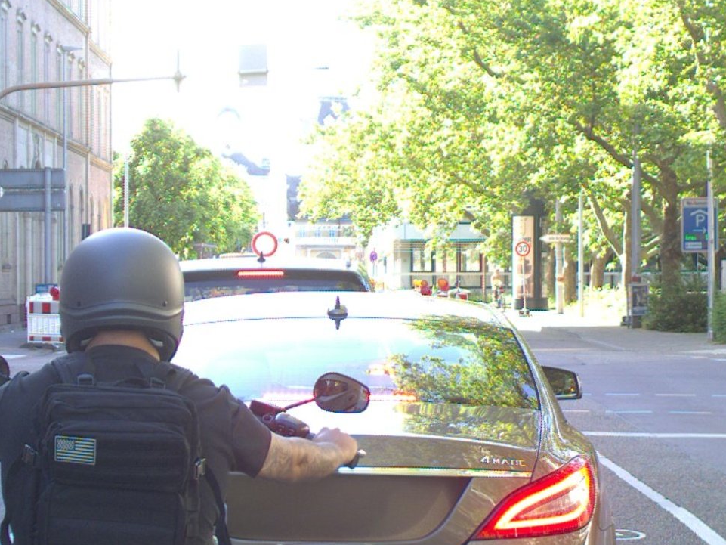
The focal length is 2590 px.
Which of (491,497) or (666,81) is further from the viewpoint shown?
(666,81)

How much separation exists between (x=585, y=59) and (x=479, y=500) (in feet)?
208

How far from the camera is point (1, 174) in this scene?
63814 millimetres

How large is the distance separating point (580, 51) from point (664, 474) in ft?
170

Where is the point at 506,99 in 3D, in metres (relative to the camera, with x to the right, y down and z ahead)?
(4.21, -5.02, 75.89)

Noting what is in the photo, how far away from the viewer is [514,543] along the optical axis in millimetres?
7971

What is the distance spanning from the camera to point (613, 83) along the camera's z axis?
69.9m

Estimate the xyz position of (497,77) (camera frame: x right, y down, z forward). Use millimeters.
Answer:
(4008, -5747, 77061)

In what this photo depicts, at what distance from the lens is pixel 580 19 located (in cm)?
6927

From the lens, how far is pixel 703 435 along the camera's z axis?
81.4ft

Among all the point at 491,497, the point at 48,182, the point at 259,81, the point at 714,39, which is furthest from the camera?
the point at 48,182

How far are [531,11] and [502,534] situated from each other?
64.0 metres

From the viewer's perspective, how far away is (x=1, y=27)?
63903mm

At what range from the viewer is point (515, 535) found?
7974mm

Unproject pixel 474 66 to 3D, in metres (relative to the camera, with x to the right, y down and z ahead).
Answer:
(3.30, -6.05, 76.90)

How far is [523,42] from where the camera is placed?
77694 mm

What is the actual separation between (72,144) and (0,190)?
15.9m

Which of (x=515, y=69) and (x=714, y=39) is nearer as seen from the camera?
(x=714, y=39)

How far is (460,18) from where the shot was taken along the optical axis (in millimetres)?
75260

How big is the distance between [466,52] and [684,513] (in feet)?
196

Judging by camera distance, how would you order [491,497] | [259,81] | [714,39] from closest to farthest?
1. [491,497]
2. [259,81]
3. [714,39]

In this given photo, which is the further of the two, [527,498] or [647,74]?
[647,74]

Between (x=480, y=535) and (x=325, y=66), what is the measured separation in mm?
44178
